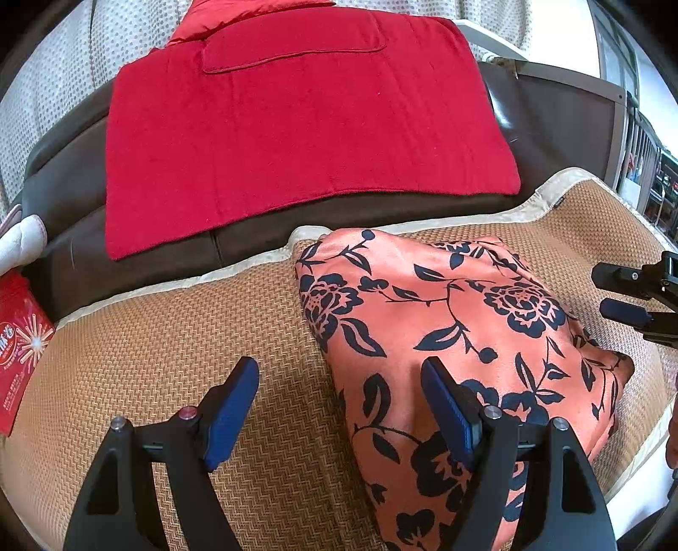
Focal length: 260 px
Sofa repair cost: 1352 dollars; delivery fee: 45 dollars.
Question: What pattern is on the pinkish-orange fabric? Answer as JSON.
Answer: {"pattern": "dark flowers and leaves"}

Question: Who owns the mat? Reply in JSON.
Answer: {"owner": null, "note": "can't tell from the photo"}

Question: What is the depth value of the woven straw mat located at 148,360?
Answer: about 23.0 cm

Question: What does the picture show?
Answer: Black gripper fingers with blue pads reach over a floral cloth on a woven mat covering a dark sofa, with a red cloth draped over the backrest.

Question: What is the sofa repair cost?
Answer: The sofa repair cost is 1352 dollars.

